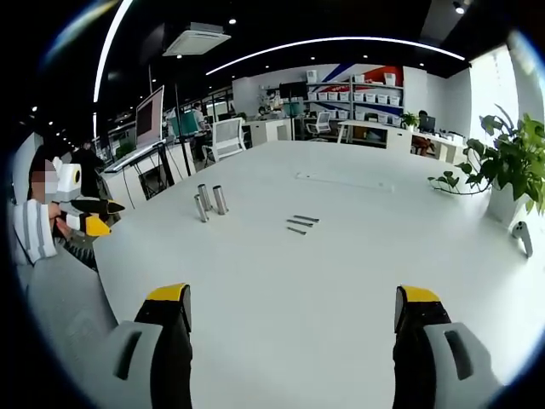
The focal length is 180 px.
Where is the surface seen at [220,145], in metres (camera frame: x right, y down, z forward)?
(-0.850, -0.836, 2.181)

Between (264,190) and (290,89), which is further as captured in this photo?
(290,89)

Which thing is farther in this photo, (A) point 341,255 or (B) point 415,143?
(B) point 415,143

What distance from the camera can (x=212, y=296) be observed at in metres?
0.210

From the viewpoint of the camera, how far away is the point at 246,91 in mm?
5198

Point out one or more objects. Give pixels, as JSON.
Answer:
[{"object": "potted plant", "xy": [502, 163]}]

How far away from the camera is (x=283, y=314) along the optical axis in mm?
186

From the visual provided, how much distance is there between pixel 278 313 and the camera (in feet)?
0.615

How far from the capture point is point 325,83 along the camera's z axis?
13.739ft

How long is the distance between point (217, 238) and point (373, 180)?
455 mm

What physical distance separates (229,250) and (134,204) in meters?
1.927

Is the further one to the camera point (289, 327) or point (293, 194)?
point (293, 194)

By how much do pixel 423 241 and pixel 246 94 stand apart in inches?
259.28

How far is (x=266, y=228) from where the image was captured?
33.5 cm

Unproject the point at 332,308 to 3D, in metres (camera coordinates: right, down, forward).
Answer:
(0.057, 0.119, 0.186)

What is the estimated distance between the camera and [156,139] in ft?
1.869

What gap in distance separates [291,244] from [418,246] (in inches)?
8.95

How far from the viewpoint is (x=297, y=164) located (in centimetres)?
66.8
